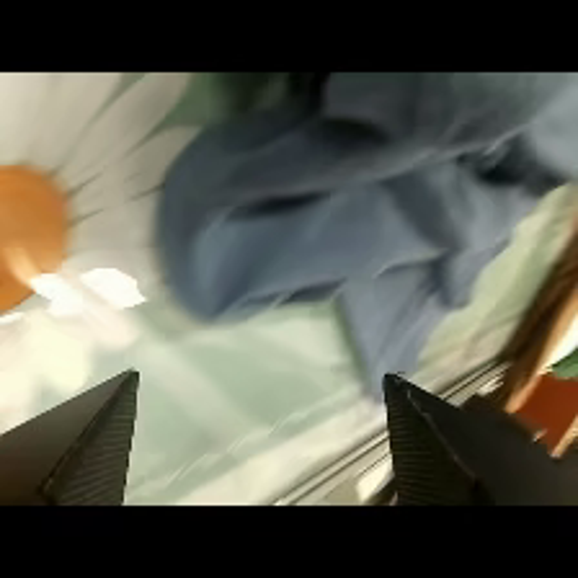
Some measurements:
<question>The point at [189, 460] vs the point at [243, 161]: how much deeper into the scene is the first? [m]</question>
<answer>0.075 meters.</answer>
<question>How far does the camera sit from the point at [179, 119]? [m]</question>
<answer>0.168 meters.</answer>
<question>I'm trying to figure out if the point at [545, 344] or the point at [197, 416] is closer to the camera. Which?</question>
<answer>The point at [197, 416].</answer>
<question>What's the distance from my viewpoint to the point at [161, 463]? [m]</question>
<answer>0.252 meters.</answer>
<question>depth from camera for the point at [218, 398]
[m]</question>
<answer>0.261 meters.</answer>
